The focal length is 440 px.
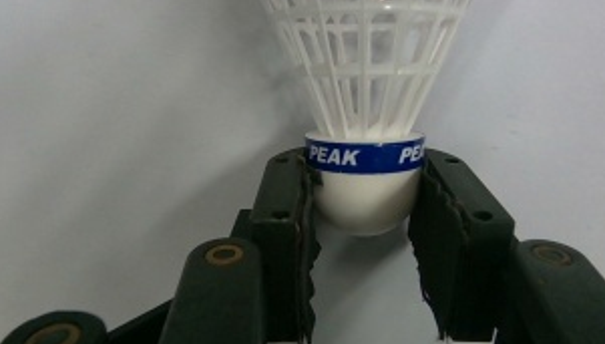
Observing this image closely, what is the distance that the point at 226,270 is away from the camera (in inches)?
2.64

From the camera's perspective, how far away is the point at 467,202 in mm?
74

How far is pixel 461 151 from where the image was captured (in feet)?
0.359

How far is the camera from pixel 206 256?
0.071m

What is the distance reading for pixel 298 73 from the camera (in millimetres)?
85

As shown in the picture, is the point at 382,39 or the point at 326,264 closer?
the point at 382,39

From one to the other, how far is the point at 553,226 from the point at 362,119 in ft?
0.215

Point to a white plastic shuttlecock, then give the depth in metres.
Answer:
(368, 41), 0.077 metres

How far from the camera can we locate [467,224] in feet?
0.231

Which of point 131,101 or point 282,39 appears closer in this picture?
point 282,39

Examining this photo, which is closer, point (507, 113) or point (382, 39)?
point (382, 39)

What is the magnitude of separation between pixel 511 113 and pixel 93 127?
104 mm

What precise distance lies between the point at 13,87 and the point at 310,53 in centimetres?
7.3

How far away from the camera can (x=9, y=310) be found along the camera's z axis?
10.5 cm

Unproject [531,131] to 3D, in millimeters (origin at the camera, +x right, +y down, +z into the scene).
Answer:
(59, -10, 110)

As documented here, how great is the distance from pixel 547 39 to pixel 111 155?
0.373 ft

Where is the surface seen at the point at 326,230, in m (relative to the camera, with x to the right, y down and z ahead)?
(0.006, 0.015, 0.110)

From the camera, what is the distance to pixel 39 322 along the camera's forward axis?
0.205 feet
